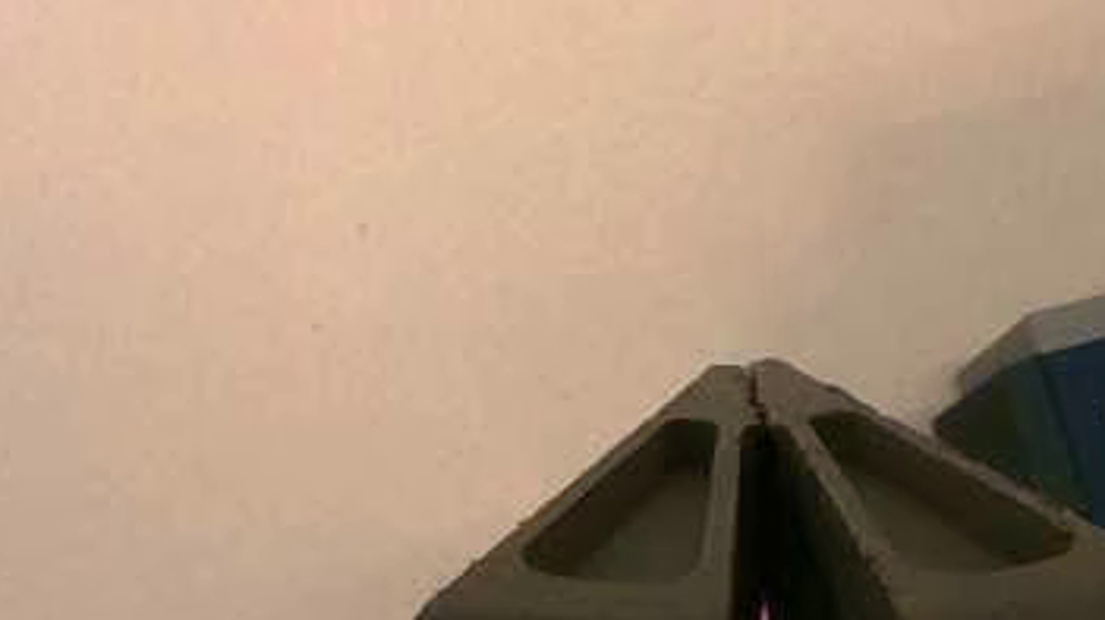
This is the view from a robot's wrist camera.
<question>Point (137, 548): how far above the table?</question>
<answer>0.0 centimetres</answer>
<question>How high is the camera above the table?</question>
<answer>39.2 centimetres</answer>
